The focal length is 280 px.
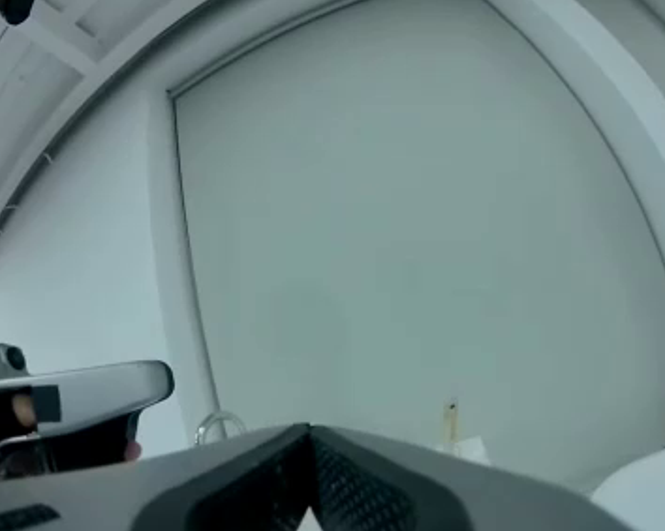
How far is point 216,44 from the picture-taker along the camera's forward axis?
3.585 feet

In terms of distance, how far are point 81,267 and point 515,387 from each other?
1585 millimetres

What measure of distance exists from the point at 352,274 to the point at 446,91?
69.9 centimetres

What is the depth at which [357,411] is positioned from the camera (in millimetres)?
712

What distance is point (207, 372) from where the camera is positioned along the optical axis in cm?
84.8

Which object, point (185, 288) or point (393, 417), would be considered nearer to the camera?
point (393, 417)

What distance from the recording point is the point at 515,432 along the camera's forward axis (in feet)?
1.935

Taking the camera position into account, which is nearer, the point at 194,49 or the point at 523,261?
the point at 523,261

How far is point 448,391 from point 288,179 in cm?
80.5

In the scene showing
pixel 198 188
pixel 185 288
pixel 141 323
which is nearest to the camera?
pixel 141 323

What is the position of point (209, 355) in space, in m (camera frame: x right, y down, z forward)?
(-0.412, 0.298, 0.870)

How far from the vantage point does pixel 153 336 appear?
30.00 inches

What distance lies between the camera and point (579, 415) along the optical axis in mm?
551

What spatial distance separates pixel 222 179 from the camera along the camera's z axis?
101.1 cm

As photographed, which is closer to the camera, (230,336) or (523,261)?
(523,261)

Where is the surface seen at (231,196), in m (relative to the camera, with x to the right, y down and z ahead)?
(-0.360, -0.253, 0.980)

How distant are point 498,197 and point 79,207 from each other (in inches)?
65.30

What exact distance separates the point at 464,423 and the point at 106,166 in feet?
5.382

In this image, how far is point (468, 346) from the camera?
26.61 inches

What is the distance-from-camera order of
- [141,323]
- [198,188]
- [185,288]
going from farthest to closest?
[198,188]
[185,288]
[141,323]

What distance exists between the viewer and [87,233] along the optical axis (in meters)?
0.977

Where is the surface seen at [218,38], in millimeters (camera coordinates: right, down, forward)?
(-511, -1052, 1070)

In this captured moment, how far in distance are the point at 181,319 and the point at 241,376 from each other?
0.877 feet
